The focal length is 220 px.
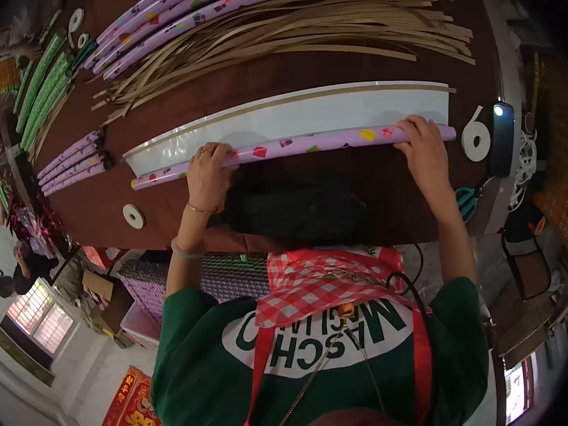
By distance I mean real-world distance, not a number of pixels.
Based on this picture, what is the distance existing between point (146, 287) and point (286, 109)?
139.8 centimetres

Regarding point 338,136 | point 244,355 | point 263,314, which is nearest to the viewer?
point 244,355

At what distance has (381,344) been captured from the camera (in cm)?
17.5

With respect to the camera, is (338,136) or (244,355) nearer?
(244,355)

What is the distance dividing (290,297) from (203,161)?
25.2 cm

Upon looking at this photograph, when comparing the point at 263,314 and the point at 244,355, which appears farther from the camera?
the point at 263,314

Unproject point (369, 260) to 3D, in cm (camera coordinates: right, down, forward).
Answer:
(18.1, 9.8, 42.7)

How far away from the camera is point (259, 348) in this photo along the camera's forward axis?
19.5 cm

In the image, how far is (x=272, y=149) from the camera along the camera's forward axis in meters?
0.359

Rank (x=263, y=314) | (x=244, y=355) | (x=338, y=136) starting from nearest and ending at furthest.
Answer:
(x=244, y=355) → (x=263, y=314) → (x=338, y=136)

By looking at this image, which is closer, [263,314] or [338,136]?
[263,314]

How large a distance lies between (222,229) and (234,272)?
23.30 inches

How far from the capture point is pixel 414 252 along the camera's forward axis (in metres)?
1.382

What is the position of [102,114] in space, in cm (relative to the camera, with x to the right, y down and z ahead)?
(-45.4, -25.9, 36.8)

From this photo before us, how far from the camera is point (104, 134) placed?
40.0 cm

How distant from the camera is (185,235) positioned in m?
0.341

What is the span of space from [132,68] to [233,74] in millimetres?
234

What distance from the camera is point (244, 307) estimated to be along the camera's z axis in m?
0.270

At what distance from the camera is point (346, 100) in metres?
0.311

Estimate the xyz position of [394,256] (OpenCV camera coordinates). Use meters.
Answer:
(0.264, 0.100, 0.461)

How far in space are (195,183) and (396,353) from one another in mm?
368

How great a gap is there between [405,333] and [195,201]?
0.353m

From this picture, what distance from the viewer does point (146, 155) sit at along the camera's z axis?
0.424 m
